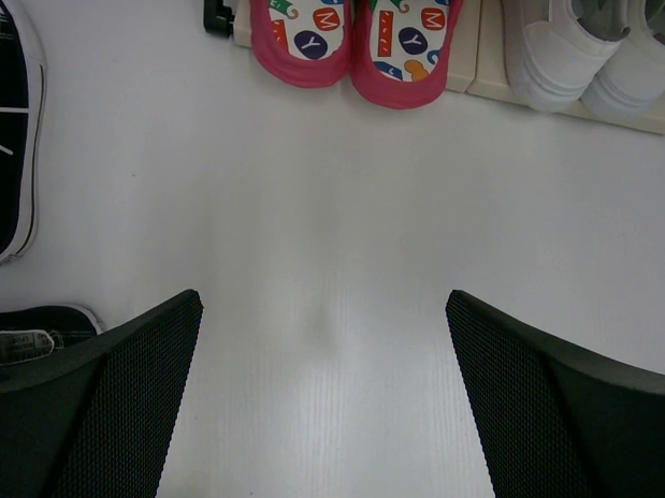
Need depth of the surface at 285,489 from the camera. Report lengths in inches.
13.5in
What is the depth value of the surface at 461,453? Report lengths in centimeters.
36.6cm
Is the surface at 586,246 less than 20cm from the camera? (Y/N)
N
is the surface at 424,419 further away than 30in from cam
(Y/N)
N
